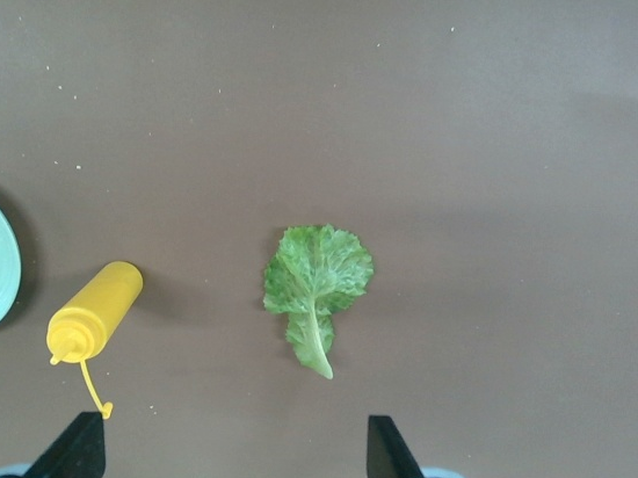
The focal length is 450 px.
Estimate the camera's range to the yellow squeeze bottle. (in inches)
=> 13.7 inches
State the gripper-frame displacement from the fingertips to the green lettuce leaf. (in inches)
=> 2.7 inches right, 0.5 inches up and 12.7 inches forward
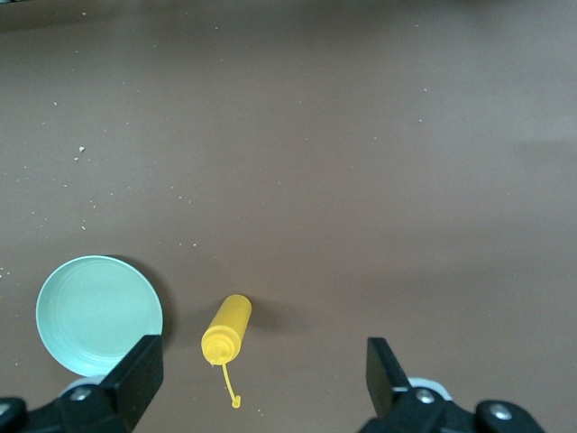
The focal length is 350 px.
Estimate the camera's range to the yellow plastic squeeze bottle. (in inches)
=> 16.2 inches
